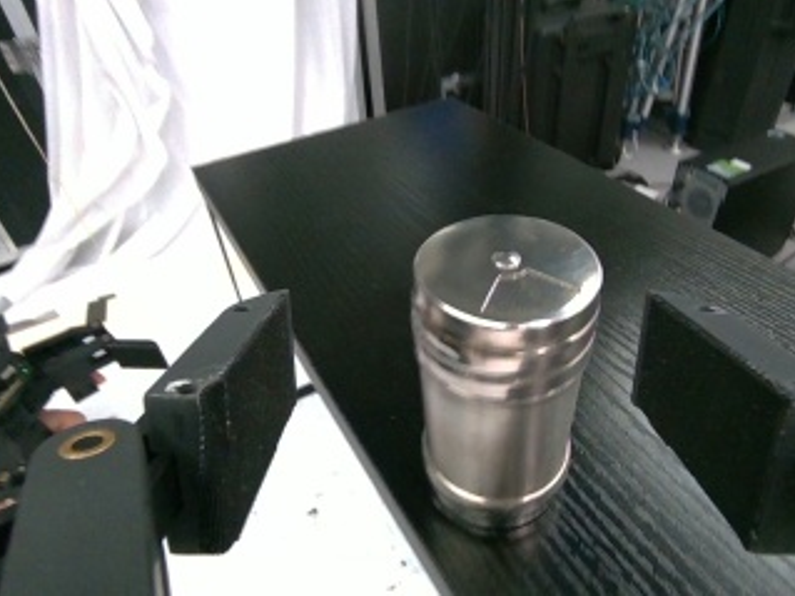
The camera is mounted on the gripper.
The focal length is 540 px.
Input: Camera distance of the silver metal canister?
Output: ~115 mm
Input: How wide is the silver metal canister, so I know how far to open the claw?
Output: ~35 mm
